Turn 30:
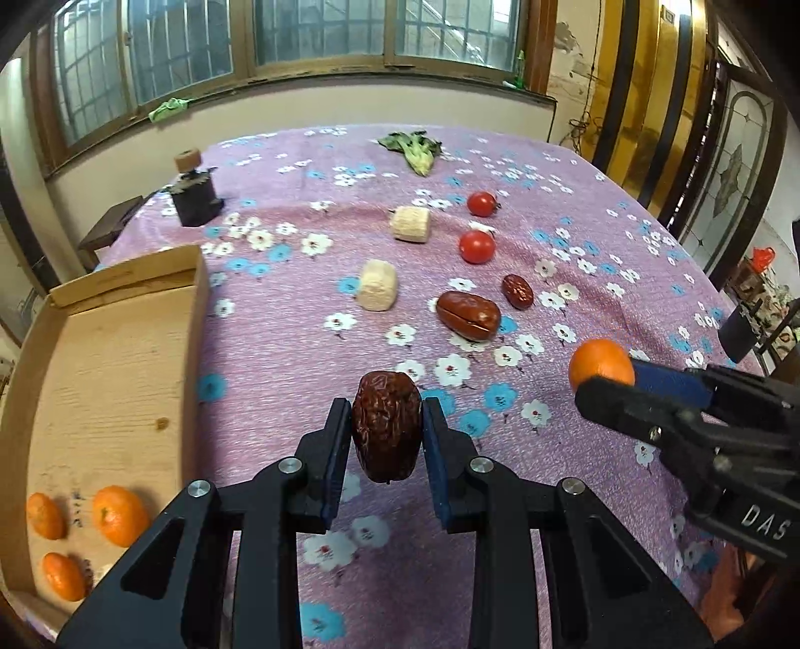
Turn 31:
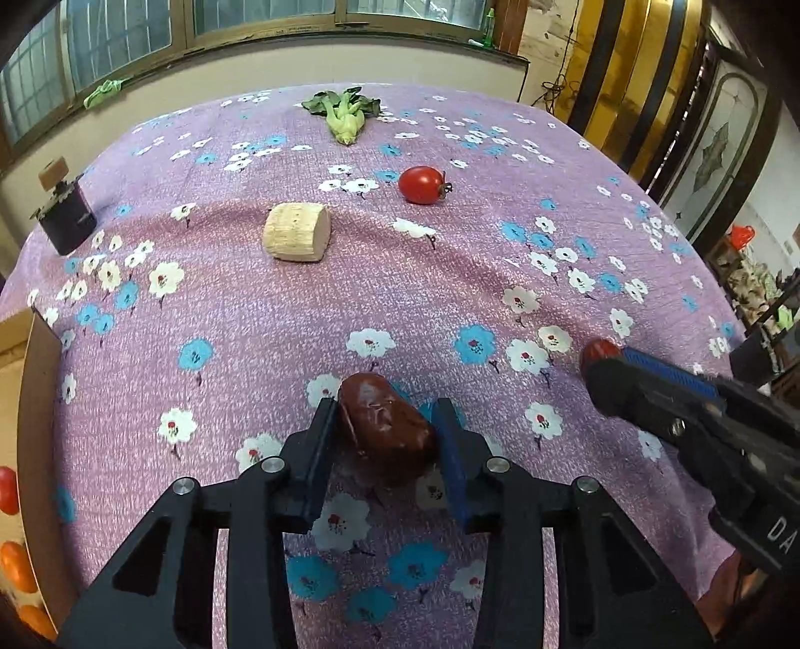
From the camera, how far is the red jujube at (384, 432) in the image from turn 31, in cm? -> 9.9
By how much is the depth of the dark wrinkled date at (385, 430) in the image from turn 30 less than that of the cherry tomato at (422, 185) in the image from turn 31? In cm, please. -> 9.3
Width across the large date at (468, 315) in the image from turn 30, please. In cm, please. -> 2.9
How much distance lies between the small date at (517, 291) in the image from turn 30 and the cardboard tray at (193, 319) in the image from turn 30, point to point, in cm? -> 23.4
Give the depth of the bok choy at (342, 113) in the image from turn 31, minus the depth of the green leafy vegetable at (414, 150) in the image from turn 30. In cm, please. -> -13.4
